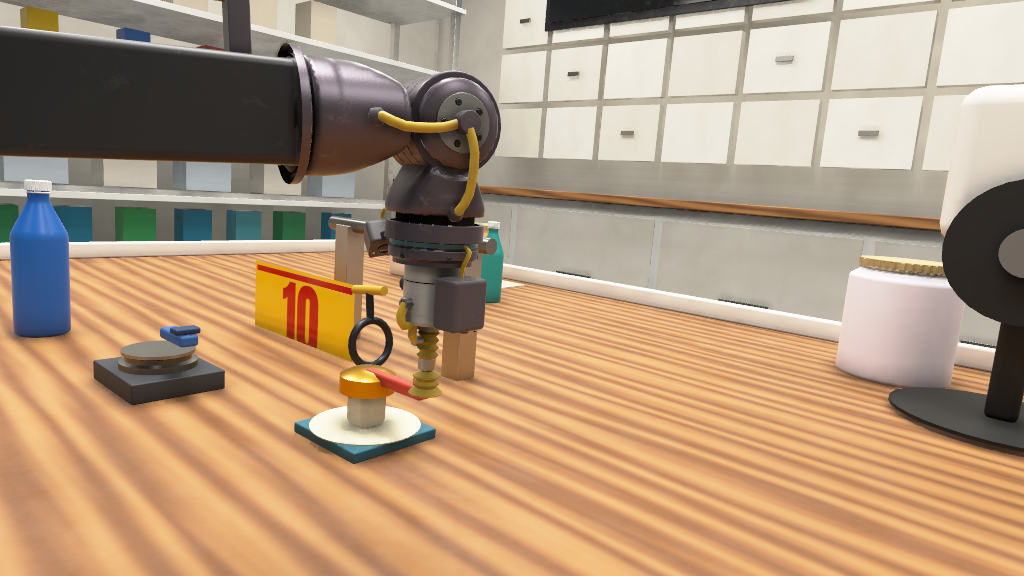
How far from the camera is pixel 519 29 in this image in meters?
5.10

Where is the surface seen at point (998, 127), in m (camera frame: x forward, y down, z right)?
(0.855, -0.213, 0.647)

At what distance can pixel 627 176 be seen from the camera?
5.05 metres

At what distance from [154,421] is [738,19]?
13.587 feet

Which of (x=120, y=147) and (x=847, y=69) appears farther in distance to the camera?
(x=847, y=69)

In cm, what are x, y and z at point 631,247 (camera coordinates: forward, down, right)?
(375.5, -23.6, 69.7)

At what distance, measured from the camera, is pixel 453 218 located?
0.43 m

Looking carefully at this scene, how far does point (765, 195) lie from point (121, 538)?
4451 millimetres

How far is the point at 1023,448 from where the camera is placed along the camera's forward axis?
2.623 ft

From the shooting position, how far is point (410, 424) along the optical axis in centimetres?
71.6

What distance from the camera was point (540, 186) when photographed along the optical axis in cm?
561.5

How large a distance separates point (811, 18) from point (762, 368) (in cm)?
379.4

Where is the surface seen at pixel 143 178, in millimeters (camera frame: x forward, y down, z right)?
(3358, -571, -1923)

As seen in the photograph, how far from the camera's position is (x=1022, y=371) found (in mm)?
888

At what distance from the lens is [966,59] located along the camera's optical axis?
3.25 metres

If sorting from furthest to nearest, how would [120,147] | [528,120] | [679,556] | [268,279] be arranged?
[528,120] > [268,279] > [679,556] > [120,147]

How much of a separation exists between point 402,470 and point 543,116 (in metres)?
4.67

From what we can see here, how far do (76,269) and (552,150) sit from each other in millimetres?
3761

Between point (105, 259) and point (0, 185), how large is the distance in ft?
5.29

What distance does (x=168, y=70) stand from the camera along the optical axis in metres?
0.33

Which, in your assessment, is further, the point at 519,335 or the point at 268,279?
the point at 519,335

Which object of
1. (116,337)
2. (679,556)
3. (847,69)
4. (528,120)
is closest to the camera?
(679,556)

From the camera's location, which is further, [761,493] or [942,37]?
[942,37]
